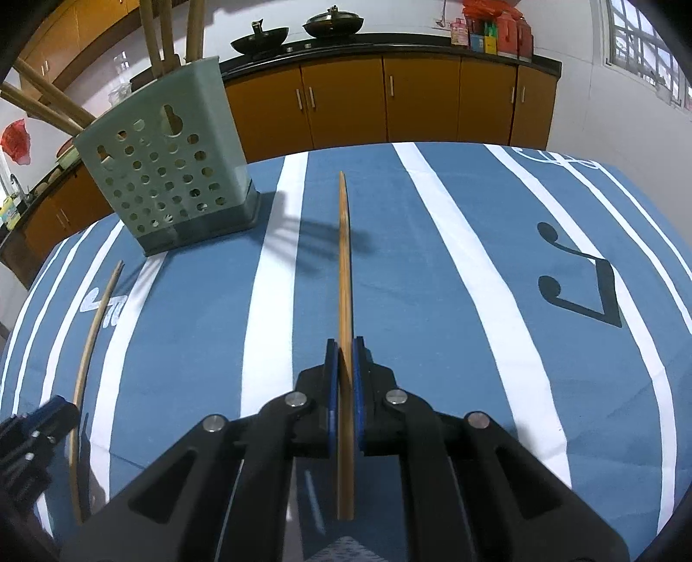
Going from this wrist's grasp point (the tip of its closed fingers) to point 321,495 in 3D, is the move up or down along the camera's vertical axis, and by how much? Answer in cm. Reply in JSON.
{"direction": "down", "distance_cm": 5.4}

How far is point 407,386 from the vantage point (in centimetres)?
11.6

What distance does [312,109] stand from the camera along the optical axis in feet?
3.45

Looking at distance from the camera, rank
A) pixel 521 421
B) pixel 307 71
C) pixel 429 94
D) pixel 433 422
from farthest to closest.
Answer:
pixel 429 94 → pixel 307 71 → pixel 521 421 → pixel 433 422

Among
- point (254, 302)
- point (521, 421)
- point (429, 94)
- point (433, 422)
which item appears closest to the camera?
point (433, 422)

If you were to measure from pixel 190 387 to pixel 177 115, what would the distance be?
0.17 metres

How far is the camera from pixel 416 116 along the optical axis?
3.719ft

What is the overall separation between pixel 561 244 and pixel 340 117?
122.9 centimetres

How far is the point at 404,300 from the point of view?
0.15 m

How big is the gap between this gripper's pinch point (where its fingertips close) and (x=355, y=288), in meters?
0.04

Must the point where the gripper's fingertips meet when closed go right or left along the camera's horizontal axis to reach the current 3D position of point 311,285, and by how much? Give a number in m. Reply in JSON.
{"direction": "left", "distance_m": 0.022}

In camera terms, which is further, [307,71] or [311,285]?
[307,71]

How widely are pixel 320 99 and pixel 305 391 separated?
129.3 centimetres

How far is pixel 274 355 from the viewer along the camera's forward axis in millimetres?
133

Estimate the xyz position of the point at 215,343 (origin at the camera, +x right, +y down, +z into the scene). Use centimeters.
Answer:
(-7.6, 3.6, 14.1)

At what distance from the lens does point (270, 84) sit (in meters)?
0.92

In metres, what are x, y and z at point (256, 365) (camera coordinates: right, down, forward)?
(-0.047, 0.044, 0.130)

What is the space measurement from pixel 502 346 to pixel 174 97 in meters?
0.24

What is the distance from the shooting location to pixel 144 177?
151 mm

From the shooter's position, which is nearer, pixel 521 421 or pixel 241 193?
pixel 521 421

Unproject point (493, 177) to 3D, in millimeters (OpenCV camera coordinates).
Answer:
(156, -110, 232)

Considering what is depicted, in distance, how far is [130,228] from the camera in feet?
0.60

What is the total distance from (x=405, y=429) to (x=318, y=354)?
76 millimetres

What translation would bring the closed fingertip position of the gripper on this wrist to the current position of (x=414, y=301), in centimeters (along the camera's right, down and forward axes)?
(3.8, -2.6, 1.7)

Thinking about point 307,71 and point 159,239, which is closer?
point 159,239

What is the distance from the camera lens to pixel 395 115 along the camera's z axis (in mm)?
1121

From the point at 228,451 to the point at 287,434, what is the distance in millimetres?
17
